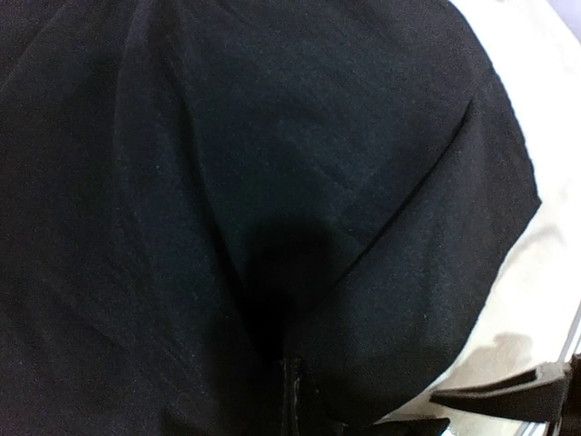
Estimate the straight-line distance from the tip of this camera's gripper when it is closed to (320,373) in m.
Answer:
0.05

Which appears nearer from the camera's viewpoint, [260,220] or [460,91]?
[260,220]

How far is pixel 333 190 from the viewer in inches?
5.93

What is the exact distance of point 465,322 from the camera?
156 millimetres

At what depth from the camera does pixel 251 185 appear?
146mm

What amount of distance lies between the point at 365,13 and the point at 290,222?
14.6 centimetres

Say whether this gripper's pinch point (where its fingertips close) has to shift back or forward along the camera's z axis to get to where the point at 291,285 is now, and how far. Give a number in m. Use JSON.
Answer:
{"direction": "forward", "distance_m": 0.049}

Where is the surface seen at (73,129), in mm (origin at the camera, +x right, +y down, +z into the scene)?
(-114, -45, 133)

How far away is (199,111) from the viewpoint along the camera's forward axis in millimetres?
147

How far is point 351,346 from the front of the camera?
140 mm

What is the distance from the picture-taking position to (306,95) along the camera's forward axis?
15.5cm

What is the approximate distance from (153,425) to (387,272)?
14.0 cm

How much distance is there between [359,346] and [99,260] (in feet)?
0.43

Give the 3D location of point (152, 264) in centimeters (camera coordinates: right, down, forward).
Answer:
(-6.3, 2.4, 13.2)

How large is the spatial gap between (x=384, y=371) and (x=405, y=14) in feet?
0.74

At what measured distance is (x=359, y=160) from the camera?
156mm

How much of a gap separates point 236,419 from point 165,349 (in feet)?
0.16

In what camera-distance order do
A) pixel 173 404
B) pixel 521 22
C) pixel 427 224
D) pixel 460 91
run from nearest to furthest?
1. pixel 173 404
2. pixel 427 224
3. pixel 460 91
4. pixel 521 22

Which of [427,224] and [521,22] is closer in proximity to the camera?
[427,224]

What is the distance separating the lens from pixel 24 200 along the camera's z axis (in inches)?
4.76

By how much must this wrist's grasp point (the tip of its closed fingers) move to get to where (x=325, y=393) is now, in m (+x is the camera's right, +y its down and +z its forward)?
(0.018, 0.037, 0.042)

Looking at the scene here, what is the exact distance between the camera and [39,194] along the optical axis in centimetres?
12.4

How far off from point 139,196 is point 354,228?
106 millimetres

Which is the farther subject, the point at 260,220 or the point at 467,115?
the point at 467,115

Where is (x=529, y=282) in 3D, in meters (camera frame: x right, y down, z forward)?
(0.174, 0.050, 0.172)

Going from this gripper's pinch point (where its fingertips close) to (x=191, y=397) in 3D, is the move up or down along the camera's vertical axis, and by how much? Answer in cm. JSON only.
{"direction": "down", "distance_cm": 3.4}

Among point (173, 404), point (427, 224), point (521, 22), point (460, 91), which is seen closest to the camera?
point (173, 404)
